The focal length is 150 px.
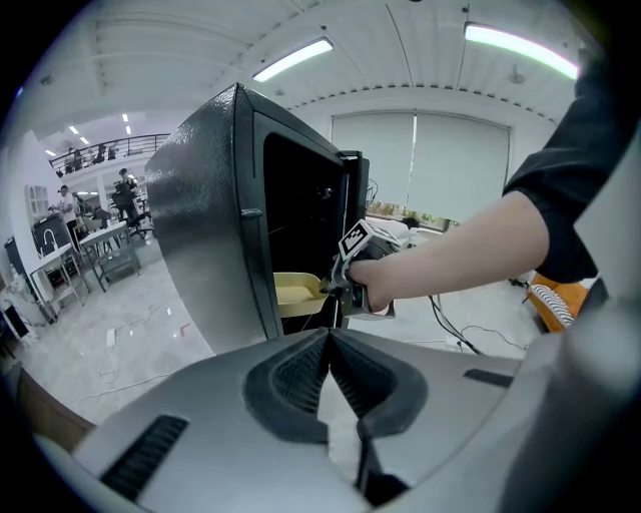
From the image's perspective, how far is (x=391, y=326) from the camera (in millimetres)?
1130

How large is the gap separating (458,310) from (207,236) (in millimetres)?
1960

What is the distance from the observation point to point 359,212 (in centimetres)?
43.5

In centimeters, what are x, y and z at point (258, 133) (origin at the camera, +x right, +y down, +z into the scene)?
(-5.8, -11.0, 10.8)

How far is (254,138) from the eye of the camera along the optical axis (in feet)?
0.35

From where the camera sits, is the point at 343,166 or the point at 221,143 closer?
the point at 221,143

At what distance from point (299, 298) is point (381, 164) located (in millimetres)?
3188

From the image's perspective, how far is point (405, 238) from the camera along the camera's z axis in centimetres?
226.9

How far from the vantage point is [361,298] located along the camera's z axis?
223mm

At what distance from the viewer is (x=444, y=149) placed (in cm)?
191.3

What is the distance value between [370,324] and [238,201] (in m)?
1.29

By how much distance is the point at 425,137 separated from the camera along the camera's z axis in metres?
2.00

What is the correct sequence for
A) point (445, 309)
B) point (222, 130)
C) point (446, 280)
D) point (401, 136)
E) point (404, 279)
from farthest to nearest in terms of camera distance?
1. point (401, 136)
2. point (445, 309)
3. point (404, 279)
4. point (446, 280)
5. point (222, 130)

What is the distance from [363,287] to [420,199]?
10.142 feet

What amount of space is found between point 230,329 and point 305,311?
6.20 inches

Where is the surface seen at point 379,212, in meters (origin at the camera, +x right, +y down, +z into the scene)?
(1.191, -0.929, 3.061)

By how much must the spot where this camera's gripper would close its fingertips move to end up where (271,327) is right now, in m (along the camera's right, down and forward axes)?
(-0.079, 0.044, 0.082)

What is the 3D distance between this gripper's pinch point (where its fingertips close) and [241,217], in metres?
0.12

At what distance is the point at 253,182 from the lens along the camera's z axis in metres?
0.12

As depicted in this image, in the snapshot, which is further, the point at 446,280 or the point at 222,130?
the point at 446,280

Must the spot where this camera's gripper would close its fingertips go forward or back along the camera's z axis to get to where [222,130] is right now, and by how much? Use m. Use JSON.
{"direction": "back", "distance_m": 0.023}

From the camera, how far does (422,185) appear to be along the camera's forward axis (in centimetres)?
238.2

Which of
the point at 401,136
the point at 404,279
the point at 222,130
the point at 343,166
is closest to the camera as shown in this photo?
the point at 222,130

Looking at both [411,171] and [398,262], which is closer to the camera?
[398,262]

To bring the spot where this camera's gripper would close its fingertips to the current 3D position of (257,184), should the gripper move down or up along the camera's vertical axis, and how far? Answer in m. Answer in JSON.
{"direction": "up", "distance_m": 0.119}

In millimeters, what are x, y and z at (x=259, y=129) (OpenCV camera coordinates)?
(-57, -115, 107)

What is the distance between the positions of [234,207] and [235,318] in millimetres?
165
